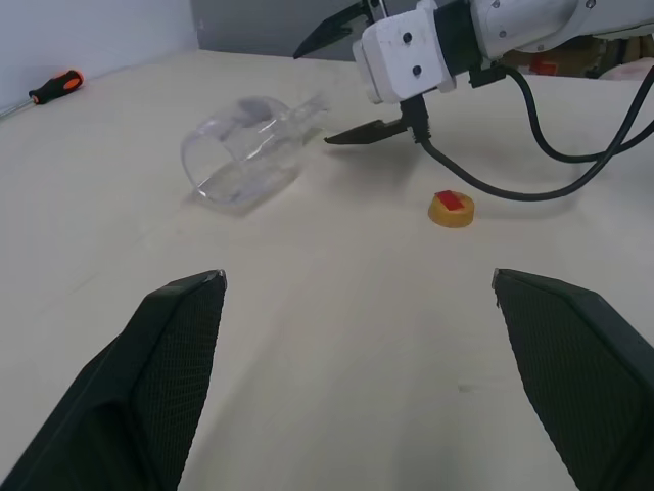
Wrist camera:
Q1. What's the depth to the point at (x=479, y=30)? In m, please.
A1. Roughly 0.250 m

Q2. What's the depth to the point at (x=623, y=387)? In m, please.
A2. Roughly 0.060 m

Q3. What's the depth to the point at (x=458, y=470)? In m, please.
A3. Roughly 0.161 m

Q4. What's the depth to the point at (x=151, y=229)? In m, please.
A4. Roughly 0.314 m

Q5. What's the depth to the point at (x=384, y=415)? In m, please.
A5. Roughly 0.182 m

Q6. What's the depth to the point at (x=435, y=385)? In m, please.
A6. Roughly 0.192 m

